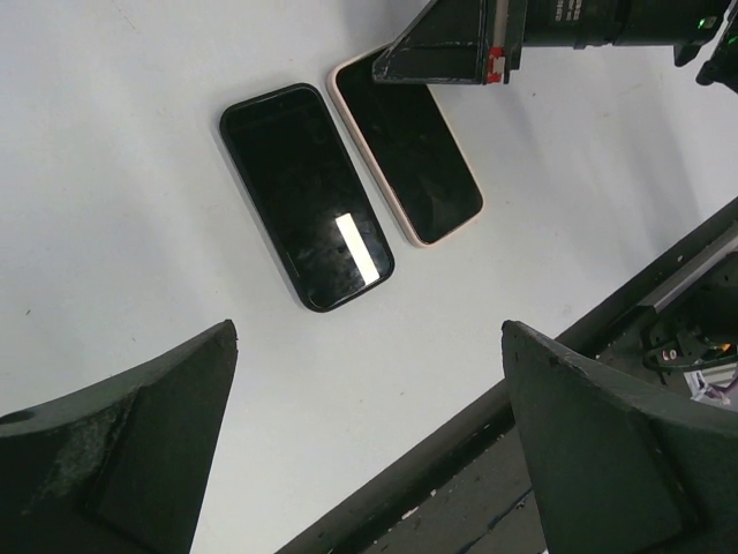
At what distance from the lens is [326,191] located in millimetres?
317

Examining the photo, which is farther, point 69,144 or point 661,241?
point 661,241

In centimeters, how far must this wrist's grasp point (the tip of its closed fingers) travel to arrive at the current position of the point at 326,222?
18.0

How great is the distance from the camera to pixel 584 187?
0.437 metres

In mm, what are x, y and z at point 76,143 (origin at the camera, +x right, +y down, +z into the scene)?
(-175, -81, 263)

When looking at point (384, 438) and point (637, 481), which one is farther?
point (384, 438)

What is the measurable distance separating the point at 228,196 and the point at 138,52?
102mm

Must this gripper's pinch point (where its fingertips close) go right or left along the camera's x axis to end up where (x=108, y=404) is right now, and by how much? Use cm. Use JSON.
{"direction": "left", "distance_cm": 4.7}

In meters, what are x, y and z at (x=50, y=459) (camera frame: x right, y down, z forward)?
(-0.047, 0.026, 0.065)

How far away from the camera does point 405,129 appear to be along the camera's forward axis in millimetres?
343

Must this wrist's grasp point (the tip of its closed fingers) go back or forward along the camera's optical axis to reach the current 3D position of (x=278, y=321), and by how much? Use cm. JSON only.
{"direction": "forward", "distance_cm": 16.2}

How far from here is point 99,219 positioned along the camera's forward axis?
0.268 m

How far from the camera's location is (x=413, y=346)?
356 mm

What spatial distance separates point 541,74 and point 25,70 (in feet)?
1.300

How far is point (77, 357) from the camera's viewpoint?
0.262 metres

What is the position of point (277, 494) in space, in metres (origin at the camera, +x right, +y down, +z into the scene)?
(-0.066, 0.148, 0.310)

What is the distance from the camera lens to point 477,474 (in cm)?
37.7

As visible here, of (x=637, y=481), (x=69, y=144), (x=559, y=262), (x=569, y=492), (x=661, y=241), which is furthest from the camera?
(x=661, y=241)

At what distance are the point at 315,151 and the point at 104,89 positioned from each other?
133mm

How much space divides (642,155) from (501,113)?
192 millimetres

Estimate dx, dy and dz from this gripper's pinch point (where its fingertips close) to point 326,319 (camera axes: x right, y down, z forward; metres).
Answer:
(-0.032, 0.010, 0.177)

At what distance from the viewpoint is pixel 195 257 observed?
0.290 meters

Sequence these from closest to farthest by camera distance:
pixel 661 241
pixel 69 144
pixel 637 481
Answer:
pixel 637 481, pixel 69 144, pixel 661 241

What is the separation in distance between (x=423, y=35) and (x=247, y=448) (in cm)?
30.3

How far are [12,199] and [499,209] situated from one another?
345 millimetres

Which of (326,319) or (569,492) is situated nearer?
(569,492)

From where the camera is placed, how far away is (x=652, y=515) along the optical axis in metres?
0.070
